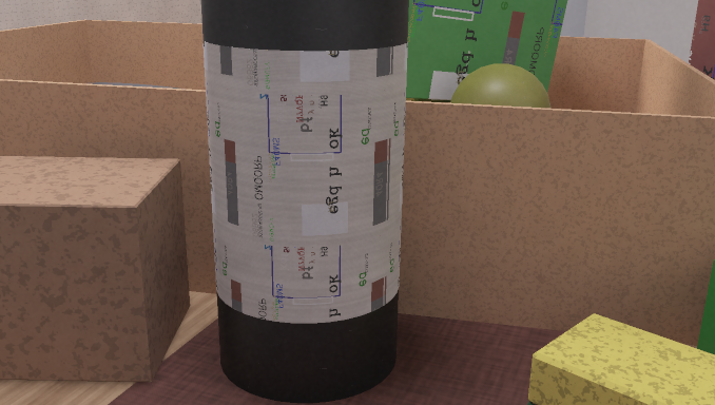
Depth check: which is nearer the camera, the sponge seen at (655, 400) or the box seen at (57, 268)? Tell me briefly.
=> It's the sponge.
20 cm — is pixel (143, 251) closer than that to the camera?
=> no
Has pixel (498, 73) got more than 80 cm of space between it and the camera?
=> no
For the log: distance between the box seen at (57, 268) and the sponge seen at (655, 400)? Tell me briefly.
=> It comes to 25.5 cm.
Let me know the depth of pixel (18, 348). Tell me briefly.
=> Pixel (18, 348) sits about 33.9 cm away.
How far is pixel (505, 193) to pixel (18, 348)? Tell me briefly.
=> Around 24.7 cm.
